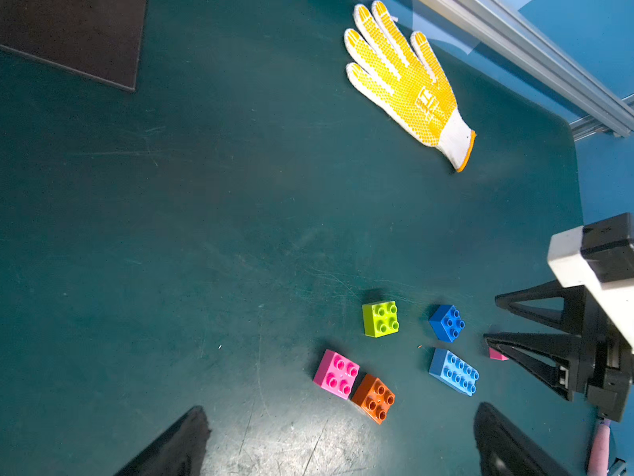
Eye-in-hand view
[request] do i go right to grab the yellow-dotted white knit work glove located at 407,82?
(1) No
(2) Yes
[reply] (2)
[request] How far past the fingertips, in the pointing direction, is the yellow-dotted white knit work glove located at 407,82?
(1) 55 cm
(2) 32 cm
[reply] (2)
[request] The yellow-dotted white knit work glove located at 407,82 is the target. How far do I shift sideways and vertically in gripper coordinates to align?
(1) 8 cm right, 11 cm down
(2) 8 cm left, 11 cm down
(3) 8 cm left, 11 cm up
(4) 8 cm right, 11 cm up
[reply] (4)
